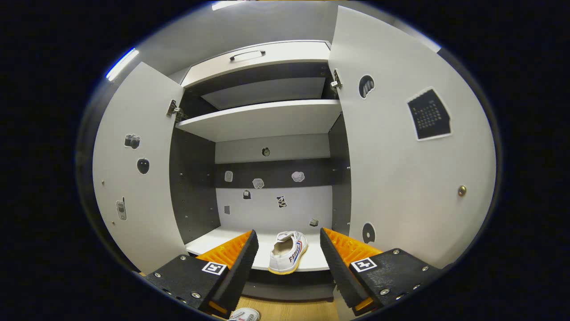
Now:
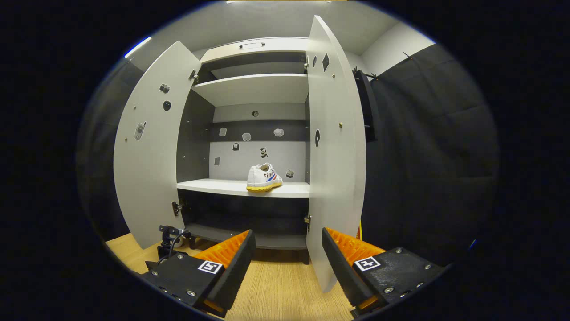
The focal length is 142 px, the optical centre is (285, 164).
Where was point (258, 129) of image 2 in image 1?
[272, 172]
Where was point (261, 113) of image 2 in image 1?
[273, 150]
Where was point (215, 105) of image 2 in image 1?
[214, 140]
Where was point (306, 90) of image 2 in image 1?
[334, 120]
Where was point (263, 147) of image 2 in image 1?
[280, 195]
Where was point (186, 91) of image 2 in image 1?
[167, 133]
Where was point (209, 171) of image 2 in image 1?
[219, 221]
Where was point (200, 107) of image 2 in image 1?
[193, 149]
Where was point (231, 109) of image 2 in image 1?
[235, 146]
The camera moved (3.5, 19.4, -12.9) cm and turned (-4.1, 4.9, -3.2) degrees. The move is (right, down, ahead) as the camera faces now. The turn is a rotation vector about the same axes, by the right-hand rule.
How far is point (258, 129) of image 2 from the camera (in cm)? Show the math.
Match in image 1: (272, 172)
Lens distortion: too large to triangulate
Depth: about 69.7 cm
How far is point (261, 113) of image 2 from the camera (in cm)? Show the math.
Match in image 1: (273, 150)
Lens distortion: too large to triangulate
Depth: about 69.6 cm
